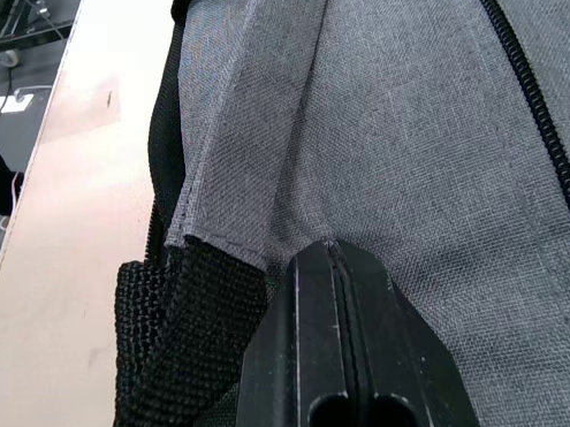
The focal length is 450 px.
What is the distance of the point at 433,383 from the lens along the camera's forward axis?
0.06 metres

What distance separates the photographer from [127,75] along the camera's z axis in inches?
7.45

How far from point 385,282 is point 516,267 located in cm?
2.8

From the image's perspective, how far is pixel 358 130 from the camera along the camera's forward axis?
0.10 meters

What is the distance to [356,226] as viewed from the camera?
9.8cm

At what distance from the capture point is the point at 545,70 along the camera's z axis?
0.297 ft

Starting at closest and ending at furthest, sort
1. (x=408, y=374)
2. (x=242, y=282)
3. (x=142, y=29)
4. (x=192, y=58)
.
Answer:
1. (x=408, y=374)
2. (x=242, y=282)
3. (x=192, y=58)
4. (x=142, y=29)

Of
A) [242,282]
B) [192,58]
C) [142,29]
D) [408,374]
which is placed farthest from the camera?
[142,29]

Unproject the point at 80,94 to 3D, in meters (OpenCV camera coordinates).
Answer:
(-0.084, -0.049, 0.186)

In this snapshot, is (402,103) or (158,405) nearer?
(158,405)

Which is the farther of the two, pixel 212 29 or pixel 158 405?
pixel 212 29

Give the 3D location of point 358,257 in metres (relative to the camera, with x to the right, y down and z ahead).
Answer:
(0.013, 0.008, 0.079)

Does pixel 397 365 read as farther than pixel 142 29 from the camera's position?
No

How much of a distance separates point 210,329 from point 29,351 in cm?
6.7

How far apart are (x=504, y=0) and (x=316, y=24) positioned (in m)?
0.05

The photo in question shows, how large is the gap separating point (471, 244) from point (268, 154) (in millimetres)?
47

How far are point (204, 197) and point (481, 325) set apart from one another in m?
0.06

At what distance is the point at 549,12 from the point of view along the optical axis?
0.325ft

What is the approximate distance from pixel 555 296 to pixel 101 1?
0.794 ft

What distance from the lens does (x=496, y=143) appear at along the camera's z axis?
9.1 cm

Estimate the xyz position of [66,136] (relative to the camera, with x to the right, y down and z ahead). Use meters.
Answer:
(-0.083, -0.029, 0.171)

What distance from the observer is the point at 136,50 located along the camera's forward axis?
0.656 feet

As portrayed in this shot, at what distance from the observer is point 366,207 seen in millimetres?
98
